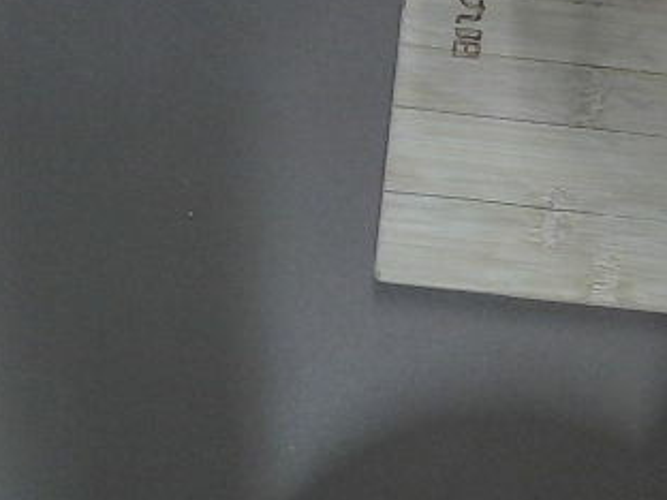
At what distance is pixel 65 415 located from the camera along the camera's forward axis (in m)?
0.39

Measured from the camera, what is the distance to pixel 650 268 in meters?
0.35

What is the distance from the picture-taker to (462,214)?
35.6 centimetres

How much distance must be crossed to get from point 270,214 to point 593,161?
121 mm

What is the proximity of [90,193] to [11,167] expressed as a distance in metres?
0.03

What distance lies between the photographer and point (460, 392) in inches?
14.87

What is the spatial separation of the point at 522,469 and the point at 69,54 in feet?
0.76

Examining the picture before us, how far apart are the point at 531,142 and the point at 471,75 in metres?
0.03

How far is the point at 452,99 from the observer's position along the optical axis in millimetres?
351

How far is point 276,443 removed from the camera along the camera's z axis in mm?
384

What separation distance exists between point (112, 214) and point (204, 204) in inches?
1.36

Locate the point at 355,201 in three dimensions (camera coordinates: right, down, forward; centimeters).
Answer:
(0.9, -1.8, 37.1)

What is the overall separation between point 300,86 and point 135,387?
0.13 m

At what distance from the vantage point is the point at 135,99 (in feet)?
1.22

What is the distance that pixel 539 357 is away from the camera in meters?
0.37

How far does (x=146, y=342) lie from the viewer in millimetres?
381

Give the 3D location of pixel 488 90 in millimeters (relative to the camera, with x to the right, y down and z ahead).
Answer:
(56, -57, 349)

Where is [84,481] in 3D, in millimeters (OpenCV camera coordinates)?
(-94, 88, 389)
